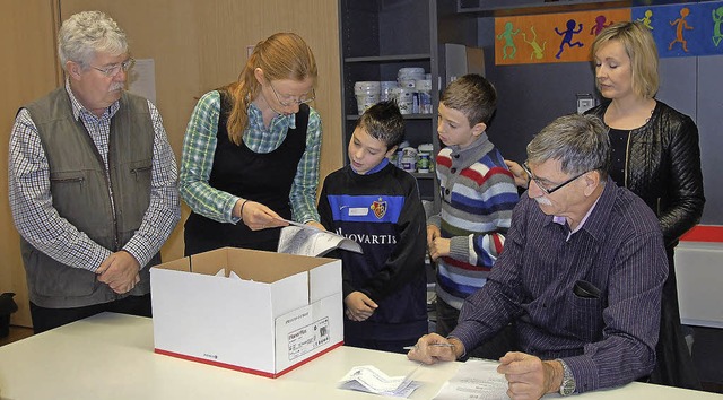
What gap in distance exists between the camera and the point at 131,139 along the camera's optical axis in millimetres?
2340

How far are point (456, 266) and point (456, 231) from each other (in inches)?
4.5

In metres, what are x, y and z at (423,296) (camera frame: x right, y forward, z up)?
(0.20, 2.61, -0.32)

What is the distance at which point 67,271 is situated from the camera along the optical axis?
87.5 inches

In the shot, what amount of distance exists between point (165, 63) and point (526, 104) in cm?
203

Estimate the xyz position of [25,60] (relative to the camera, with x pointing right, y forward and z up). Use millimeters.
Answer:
(-1914, 4488, 795)

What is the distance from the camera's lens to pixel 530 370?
5.24ft

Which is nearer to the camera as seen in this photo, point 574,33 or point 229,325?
point 229,325

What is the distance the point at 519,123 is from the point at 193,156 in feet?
6.92

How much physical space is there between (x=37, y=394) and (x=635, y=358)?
1311 millimetres

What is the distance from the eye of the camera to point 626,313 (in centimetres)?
175

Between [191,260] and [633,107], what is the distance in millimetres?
1529

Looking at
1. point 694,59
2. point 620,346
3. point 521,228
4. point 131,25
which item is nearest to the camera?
point 620,346

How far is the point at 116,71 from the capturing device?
2.23 m

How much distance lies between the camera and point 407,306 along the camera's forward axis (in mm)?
2566

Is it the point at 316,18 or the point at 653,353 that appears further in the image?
the point at 316,18

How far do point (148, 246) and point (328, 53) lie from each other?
192 centimetres

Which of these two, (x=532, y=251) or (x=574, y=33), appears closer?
(x=532, y=251)

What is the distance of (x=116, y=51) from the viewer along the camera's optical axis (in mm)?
2215

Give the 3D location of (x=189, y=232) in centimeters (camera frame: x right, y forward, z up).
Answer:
(-57, 263, -11)

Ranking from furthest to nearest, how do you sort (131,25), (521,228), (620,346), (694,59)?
(131,25)
(694,59)
(521,228)
(620,346)

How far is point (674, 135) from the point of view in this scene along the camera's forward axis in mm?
2523

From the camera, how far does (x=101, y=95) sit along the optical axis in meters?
2.21
